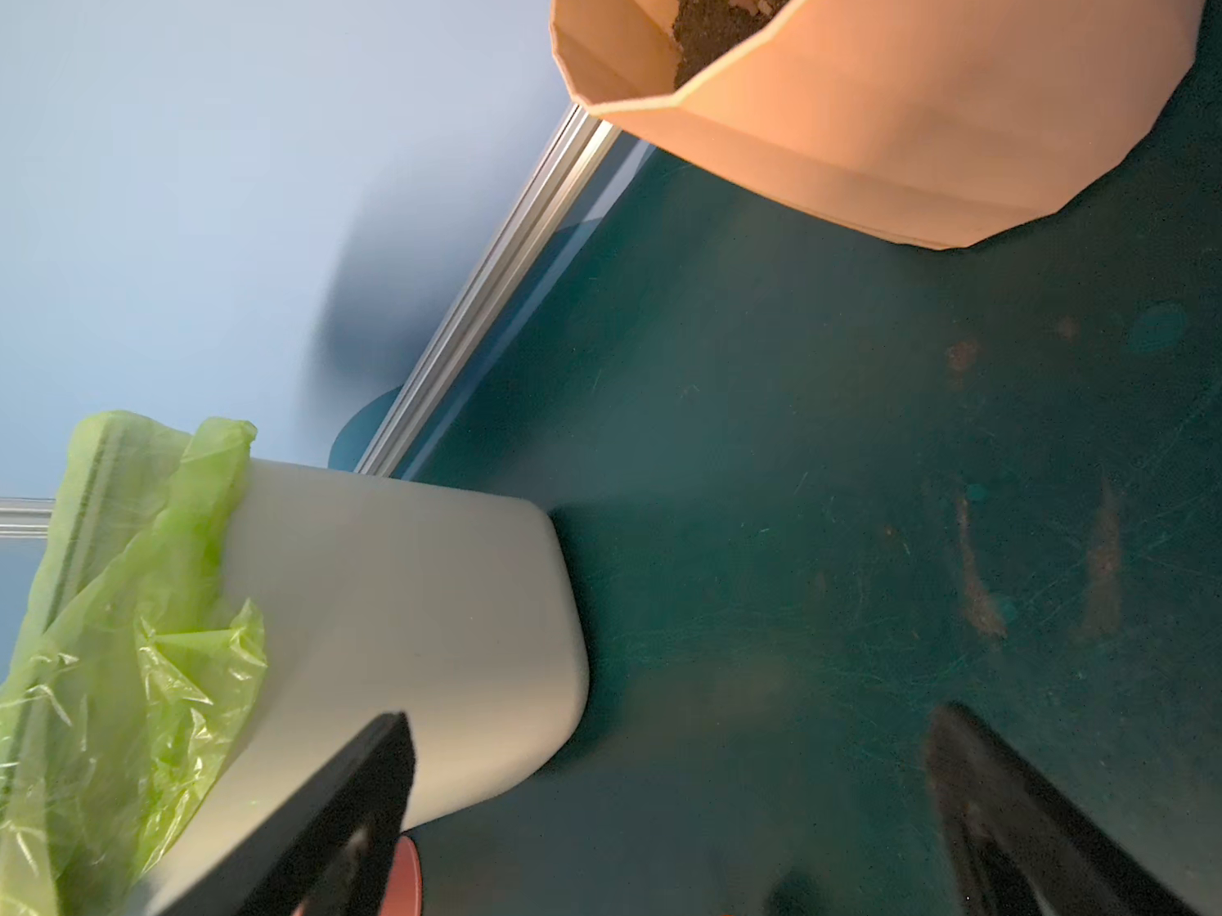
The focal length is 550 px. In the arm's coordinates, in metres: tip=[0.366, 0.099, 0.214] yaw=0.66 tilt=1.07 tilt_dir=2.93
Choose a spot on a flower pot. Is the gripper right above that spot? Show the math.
Flower pot: pixel (924, 104)
Going straight down, the gripper lands at: (1025, 647)
Error right in the picture ≈ 0.036 m (as if seen from straight overhead; perspective puts the point's pixel left of the landing spot)
Error up in the picture ≈ 0.142 m
Picture right, in the arm's axes = (cos(yaw), sin(yaw)) = (cos(0.66), sin(0.66)) = (0.790, 0.613)
Picture up, in the arm's axes = (-sin(yaw), cos(yaw)) = (-0.613, 0.790)
Move = error right * picture right + error up * picture up = 0.036 * (0.790, 0.613) + 0.142 * (-0.613, 0.790) = (-0.059, 0.134) m
New position = tip + move = (0.366, 0.099) + (-0.059, 0.134) = (0.307, 0.233) m
Distance to move = sqrt((-0.059)^2 + 0.134^2) = 0.146 m
Lined up (within 0.02 m)? 0.146 >= 0.02, so no
